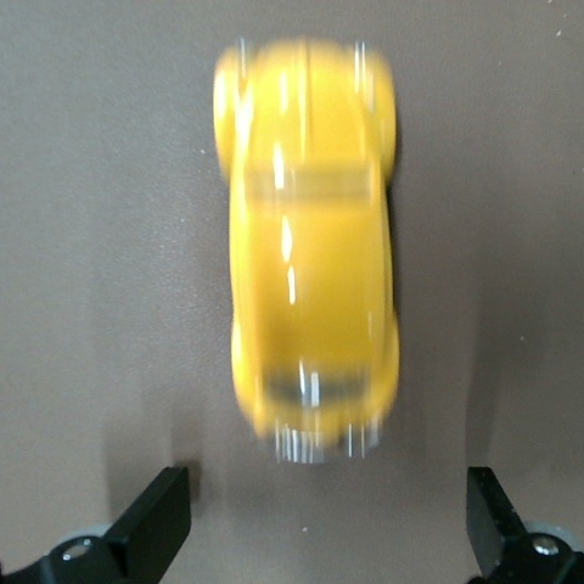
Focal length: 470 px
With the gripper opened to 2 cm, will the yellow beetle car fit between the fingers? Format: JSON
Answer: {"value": false}
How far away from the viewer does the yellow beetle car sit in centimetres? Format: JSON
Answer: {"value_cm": 10.9}
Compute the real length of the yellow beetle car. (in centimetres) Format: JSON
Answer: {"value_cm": 12.6}
